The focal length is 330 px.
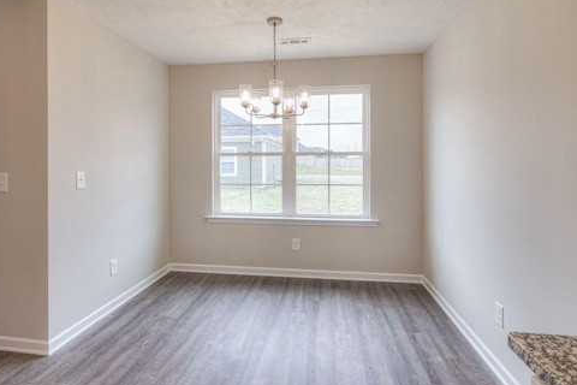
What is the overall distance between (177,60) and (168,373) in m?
3.06

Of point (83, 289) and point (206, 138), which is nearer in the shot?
point (83, 289)

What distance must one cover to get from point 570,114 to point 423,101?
7.04ft

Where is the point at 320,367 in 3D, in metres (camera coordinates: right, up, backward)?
(0.19, -1.09, -2.17)

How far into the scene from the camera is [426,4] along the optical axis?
7.77 feet

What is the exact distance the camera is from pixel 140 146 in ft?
10.6

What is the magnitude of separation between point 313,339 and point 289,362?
34cm

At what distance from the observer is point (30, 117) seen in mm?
2064

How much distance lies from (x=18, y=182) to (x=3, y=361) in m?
1.15

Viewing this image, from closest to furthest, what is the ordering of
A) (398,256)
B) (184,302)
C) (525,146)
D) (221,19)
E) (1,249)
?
1. (525,146)
2. (1,249)
3. (221,19)
4. (184,302)
5. (398,256)

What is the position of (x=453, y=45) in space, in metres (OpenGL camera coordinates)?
(1.33, 1.20, -2.65)

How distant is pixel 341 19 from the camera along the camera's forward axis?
103 inches

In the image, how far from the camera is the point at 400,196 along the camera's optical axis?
12.0ft

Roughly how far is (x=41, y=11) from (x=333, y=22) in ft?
6.98

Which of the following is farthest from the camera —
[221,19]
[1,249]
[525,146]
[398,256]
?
[398,256]

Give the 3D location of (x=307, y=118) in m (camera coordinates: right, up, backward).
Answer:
(0.21, 0.87, -3.77)

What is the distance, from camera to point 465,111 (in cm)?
248

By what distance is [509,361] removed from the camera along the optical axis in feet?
6.56

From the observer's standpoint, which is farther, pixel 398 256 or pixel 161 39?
pixel 398 256

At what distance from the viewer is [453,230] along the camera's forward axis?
280cm

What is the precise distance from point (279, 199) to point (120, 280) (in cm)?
182

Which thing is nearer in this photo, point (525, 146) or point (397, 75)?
point (525, 146)

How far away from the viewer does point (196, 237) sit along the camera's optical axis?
3.91 meters
